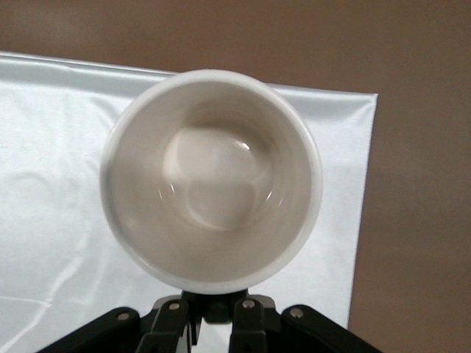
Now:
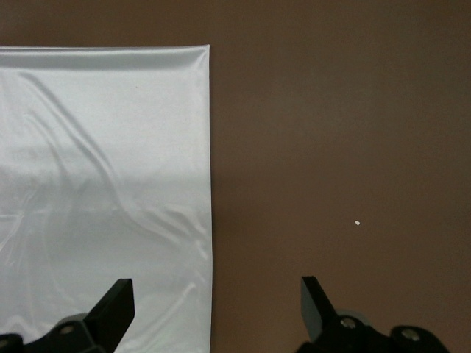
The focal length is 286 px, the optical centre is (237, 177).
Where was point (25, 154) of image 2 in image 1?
[74, 212]
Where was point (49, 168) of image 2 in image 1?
[105, 237]
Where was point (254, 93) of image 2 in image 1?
[431, 171]
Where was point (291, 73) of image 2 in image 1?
out of view
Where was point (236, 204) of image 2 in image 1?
[383, 335]
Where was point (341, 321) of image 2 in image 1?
on the gripper
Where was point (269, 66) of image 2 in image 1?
[460, 135]
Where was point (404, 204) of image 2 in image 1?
out of view
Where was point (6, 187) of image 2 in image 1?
[36, 256]
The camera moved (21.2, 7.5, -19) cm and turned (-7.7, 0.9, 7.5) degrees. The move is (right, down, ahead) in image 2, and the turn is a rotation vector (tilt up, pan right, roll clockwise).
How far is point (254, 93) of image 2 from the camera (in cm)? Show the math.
In image 1: (431, 171)
Lens distortion: small
Corrected for the turn = (431, 171) rotated by (7.7, -0.9, -7.5) degrees = (423, 107)
Disparity in x = 423 - 254 = 169 px
Pixels from centre = 423 - 237 = 186 px
Depth = (focal length * move right - pixels from centre * move ahead) / disparity = (286 * 21.2 - 186 * (-19)) / 169 = (6063.2 - (-3534)) / 169 = 9597.2 / 169 = 56.8 cm
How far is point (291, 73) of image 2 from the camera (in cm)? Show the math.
In image 1: out of view, so can't triangulate
Estimated depth: about 55.4 cm
